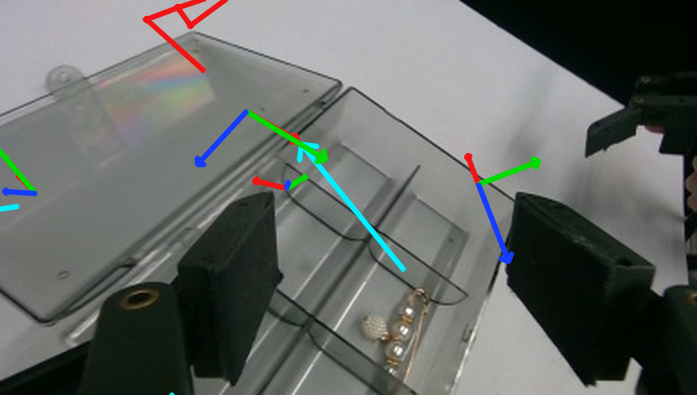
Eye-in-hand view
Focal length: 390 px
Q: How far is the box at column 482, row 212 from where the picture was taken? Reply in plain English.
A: The box at column 482, row 212 sits about 239 millimeters away.
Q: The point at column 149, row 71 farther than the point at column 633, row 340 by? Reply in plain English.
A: It's 179 millimeters farther away.
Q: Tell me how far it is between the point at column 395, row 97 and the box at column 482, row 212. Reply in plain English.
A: ~125 millimeters
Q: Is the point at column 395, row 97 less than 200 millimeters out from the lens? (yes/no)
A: No
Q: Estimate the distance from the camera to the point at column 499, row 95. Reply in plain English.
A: About 368 millimeters from the camera.
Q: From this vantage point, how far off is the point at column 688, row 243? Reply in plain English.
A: 333 millimeters.
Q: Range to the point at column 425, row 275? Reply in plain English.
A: About 228 millimeters.
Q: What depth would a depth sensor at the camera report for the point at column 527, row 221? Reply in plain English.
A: The point at column 527, row 221 sits about 89 millimeters away.
